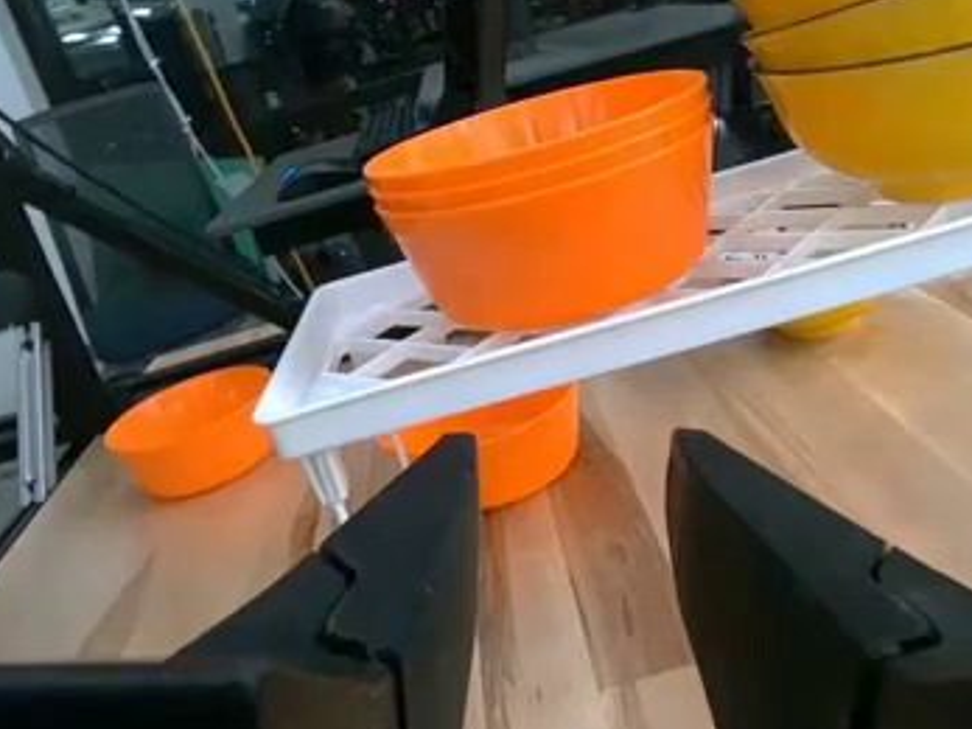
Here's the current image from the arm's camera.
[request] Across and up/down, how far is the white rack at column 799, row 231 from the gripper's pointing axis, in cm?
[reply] 10 cm right / 3 cm down.
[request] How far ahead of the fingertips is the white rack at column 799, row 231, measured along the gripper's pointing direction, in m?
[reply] 0.22 m.
